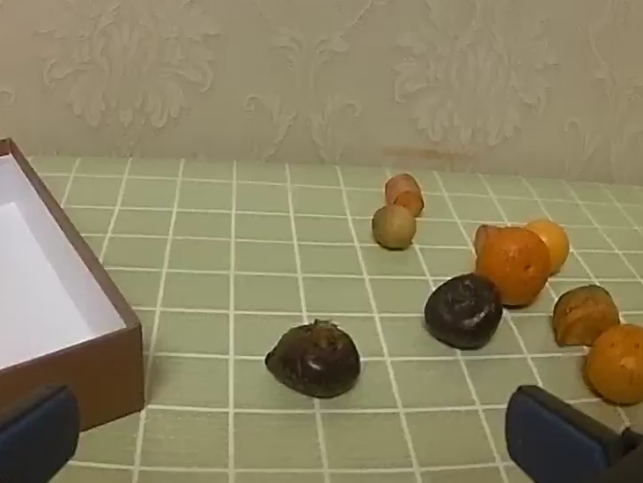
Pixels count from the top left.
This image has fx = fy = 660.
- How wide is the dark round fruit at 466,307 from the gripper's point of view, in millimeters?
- ~38 millimeters
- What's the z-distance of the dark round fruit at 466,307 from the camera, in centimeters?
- ~31.9 centimeters
